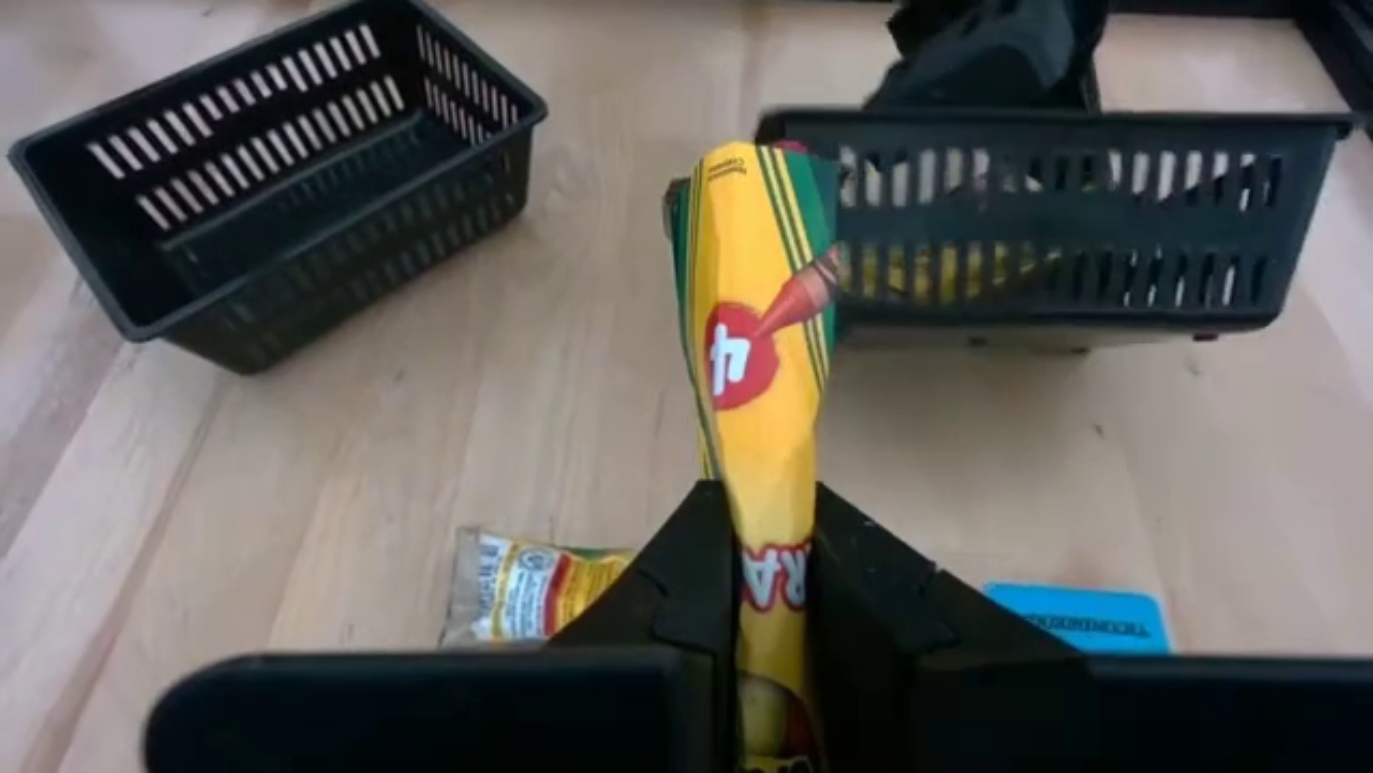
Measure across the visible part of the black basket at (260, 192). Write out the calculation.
Physical size ~ 15.4 cm
Edges: (93, 284), (481, 51)
Apparent size = sqrt((481 - 93)**2 + (284 - 51)**2) = 453 px
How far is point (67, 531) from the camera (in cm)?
22.8
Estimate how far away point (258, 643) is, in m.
0.212
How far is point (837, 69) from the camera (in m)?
0.355
